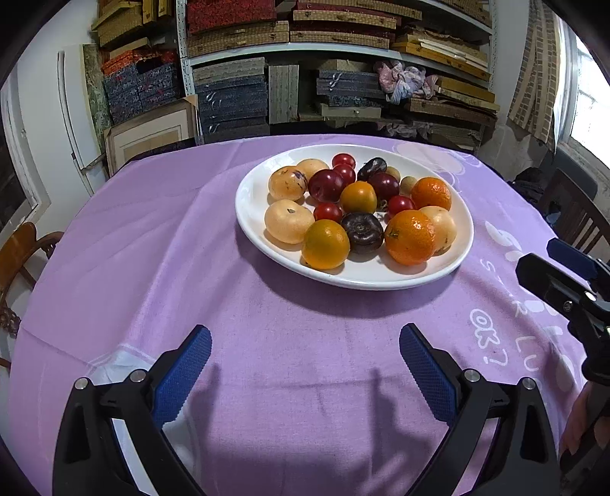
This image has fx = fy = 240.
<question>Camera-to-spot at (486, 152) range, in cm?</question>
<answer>123.0</answer>
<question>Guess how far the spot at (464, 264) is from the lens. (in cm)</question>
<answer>20.6</answer>
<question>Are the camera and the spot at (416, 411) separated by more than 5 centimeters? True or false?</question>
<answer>true</answer>
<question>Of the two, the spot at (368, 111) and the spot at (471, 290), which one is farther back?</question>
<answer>spot at (368, 111)</answer>
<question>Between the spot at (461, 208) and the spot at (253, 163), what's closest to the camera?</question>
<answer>spot at (461, 208)</answer>
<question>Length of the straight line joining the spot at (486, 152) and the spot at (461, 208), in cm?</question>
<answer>171.8</answer>
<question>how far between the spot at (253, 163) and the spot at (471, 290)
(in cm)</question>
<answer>32.9</answer>
